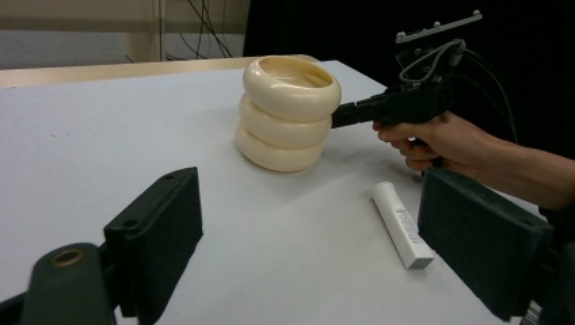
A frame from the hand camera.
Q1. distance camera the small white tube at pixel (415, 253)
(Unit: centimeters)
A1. 24.7

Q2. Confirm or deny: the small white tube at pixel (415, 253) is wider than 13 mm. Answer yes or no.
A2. Yes.

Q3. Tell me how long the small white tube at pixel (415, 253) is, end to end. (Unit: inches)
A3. 3.6

